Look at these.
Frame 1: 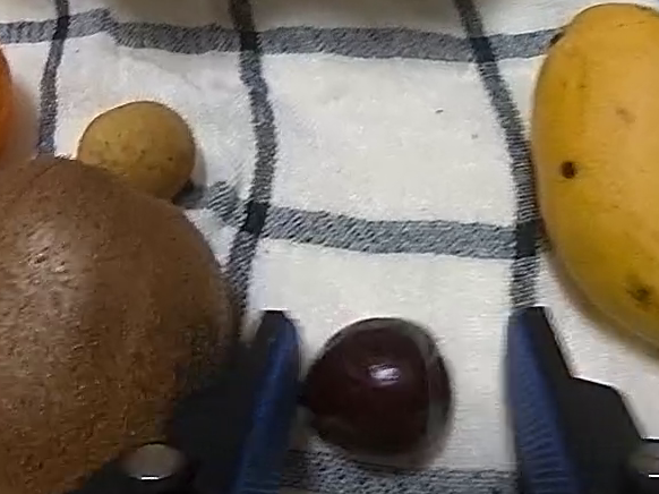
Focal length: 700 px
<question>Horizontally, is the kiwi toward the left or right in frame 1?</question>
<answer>Left</answer>
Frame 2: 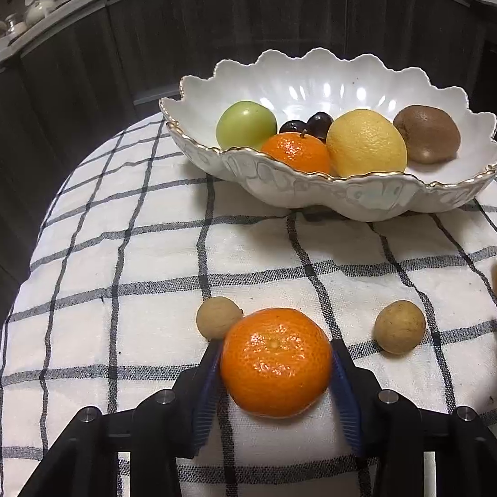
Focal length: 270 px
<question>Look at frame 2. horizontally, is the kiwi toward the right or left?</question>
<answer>Right</answer>
